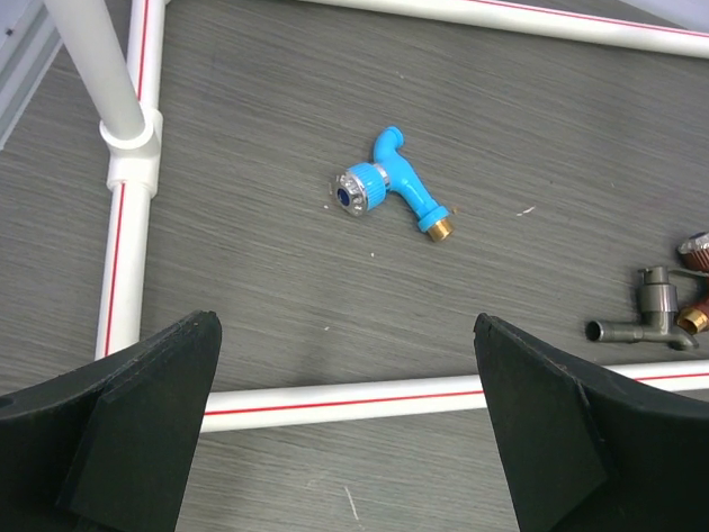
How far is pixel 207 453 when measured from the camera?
0.296 metres

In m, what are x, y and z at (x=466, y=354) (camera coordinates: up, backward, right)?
(-0.072, -0.357, 0.091)

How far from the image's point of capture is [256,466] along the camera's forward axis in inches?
11.82

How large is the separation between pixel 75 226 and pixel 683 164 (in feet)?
1.920

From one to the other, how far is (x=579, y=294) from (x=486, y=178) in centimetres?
13.5

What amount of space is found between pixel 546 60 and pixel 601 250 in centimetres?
21.6

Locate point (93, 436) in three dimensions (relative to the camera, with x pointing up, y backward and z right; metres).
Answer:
(-0.030, -0.076, -0.046)

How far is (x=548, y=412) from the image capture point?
0.304ft

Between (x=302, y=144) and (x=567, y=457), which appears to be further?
(x=302, y=144)

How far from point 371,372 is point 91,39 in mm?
269

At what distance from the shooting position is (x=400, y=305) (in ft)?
1.169

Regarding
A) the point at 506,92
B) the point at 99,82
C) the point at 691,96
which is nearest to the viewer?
the point at 99,82

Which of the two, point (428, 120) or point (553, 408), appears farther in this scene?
point (428, 120)

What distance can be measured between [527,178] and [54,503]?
1.406ft

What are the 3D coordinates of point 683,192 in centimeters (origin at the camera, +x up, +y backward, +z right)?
(7.7, -46.1, 34.8)

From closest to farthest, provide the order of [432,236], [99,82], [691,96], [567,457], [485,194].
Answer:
[567,457] → [99,82] → [432,236] → [485,194] → [691,96]

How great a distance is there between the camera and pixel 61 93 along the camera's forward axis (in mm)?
344

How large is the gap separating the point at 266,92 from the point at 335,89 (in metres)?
0.063

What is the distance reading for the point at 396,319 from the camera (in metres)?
0.352

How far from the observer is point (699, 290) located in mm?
427

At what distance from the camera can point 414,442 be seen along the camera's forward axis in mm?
328

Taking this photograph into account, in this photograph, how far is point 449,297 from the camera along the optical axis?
368mm

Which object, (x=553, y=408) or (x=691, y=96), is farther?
(x=691, y=96)
